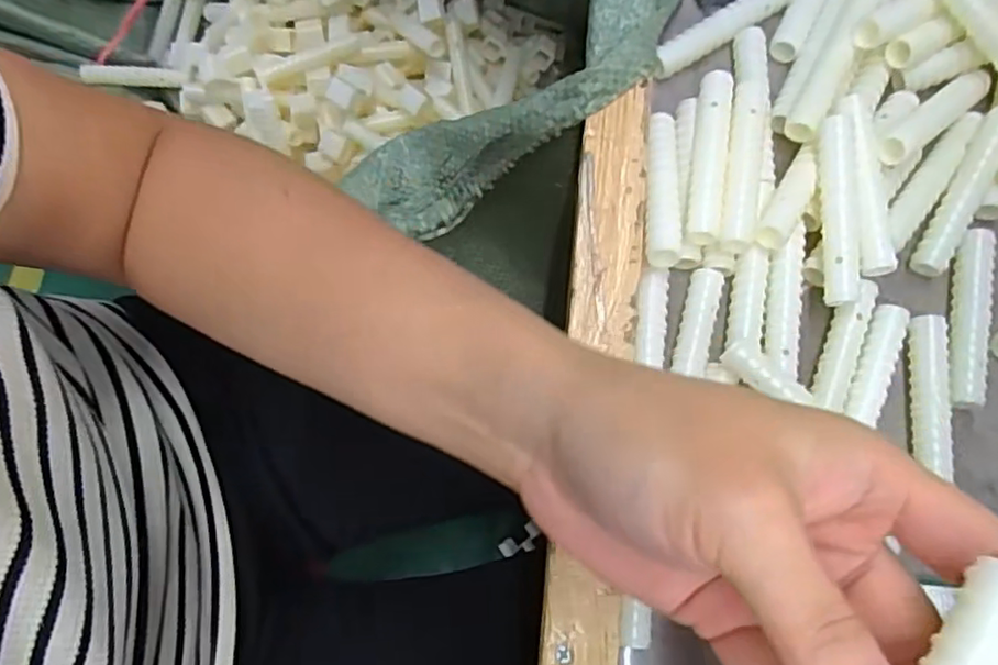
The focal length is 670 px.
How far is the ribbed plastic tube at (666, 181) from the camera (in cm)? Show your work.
Opposite edges: (664, 112), (663, 268)
True span ~ 6.8 cm
Span in the image = sqrt((664 - 663)**2 + (268 - 112)**2) = 156 px
Distance from the camera = focal length * true span / span in the image = 670 * 6.8 / 156 = 29.2 cm
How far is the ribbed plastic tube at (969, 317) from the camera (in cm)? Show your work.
Opposite edges: (976, 227), (964, 408)
True span ~ 7.9 cm
Span in the image = sqrt((976 - 964)**2 + (408 - 227)**2) = 181 px
Distance from the camera = focal length * true span / span in the image = 670 * 7.9 / 181 = 29.2 cm
